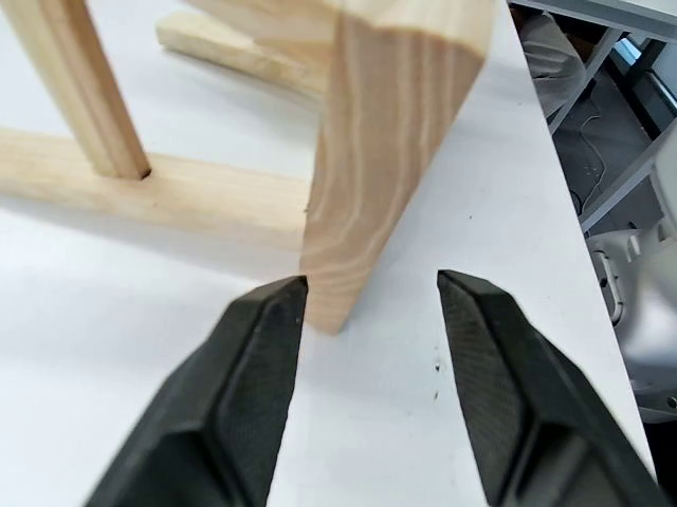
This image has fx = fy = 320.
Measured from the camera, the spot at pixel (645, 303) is 211 millimetres away.
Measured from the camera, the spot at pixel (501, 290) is 76 millimetres away.
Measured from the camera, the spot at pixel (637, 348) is 221 millimetres away.
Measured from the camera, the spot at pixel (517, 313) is 69 millimetres away.
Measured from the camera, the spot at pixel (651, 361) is 220 millimetres away.
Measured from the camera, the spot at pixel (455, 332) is 85 millimetres away.
